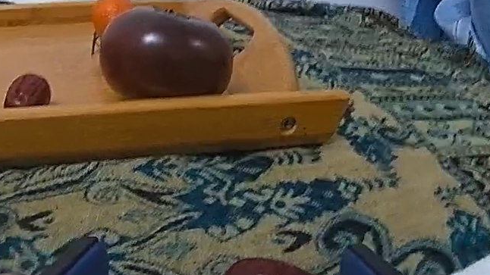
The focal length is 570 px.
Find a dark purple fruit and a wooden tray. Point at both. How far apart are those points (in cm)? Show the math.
Dark purple fruit: pixel (155, 52), depth ≈ 25.7 cm
Wooden tray: pixel (293, 117), depth ≈ 26.6 cm
Gap across the image ≈ 7.1 cm
Depth gap = 26.6 − 25.7 = 0.9 cm
Total distance = √(gap across the image² + depth gap²) = √(7.1² + 0.9²) = 7.2 cm
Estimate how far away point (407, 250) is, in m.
0.201
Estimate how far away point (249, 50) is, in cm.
33.3
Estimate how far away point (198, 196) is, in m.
0.233
